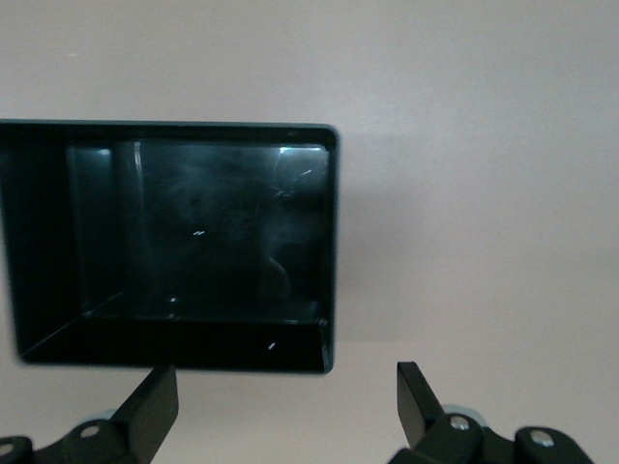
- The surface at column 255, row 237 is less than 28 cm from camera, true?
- No
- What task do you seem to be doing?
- I seem to be positioned near a black bin with nothing held, but the exact task isn't clear.
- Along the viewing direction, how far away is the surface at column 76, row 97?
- About 42.0 cm
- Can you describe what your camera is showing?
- An open, empty-looking black rectangular container sits on a plain pale surface, with the two black fingers of my gripper showing at the bottom edge.
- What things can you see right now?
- A black bin and two black gripper fingers.
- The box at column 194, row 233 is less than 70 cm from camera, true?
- Yes
